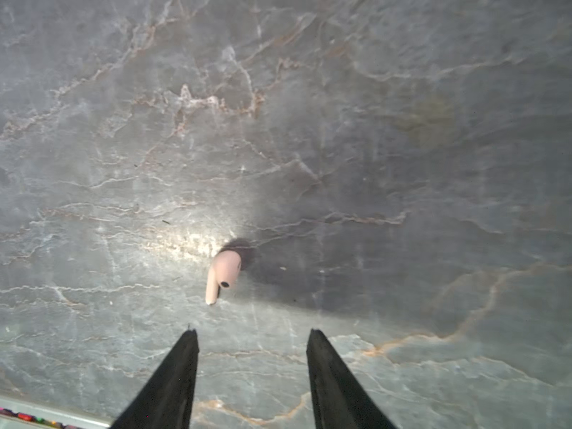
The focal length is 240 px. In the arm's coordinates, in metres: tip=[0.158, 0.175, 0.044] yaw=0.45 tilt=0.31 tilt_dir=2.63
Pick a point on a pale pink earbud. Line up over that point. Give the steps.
Pale pink earbud: pixel (225, 265)
Going straight down, the gripper lands at: (260, 295)
Gap right in the image ≈ -0.015 m
Gap up in the image ≈ 0.019 m
Image right, in the arm's axes = (cos(yaw), sin(yaw)) = (cos(0.45), sin(0.45)) = (0.900, 0.435)
Image up, in the arm's axes = (-sin(yaw), cos(yaw)) = (-0.435, 0.900)
Move = gap right × image right + gap up × image up = -0.015 × (0.900, 0.435) + 0.019 × (-0.435, 0.900) = (-0.022, 0.011) m
New position = tip + move = (0.158, 0.175) + (-0.022, 0.011) = (0.136, 0.186) m
Length of the move = √((-0.022)² + 0.011²) = 0.025 m
Lined up to begin with (within 0.02 m)? 0.025 ≥ 0.02, so no
